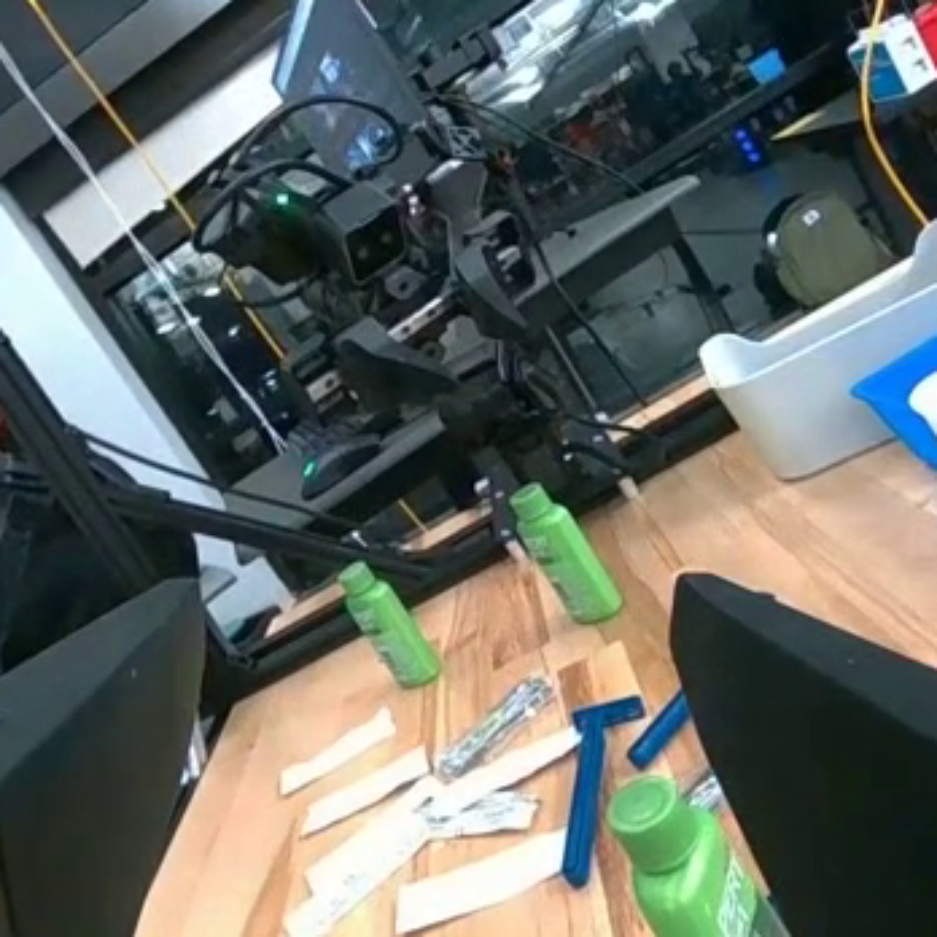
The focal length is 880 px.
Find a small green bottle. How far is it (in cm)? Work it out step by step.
Pixel: (553, 537)
Edges: (521, 488), (605, 617)
Apparent size = √((605 - 521)² + (617 - 488)²) = 154 px
Physical size ≈ 10.0 cm
Depth = focal length · physical size / apparent size = 880 · 10.0 / 154 = 57.1 cm
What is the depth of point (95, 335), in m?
3.526
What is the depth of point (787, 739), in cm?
8.3
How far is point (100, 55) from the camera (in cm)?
340.8
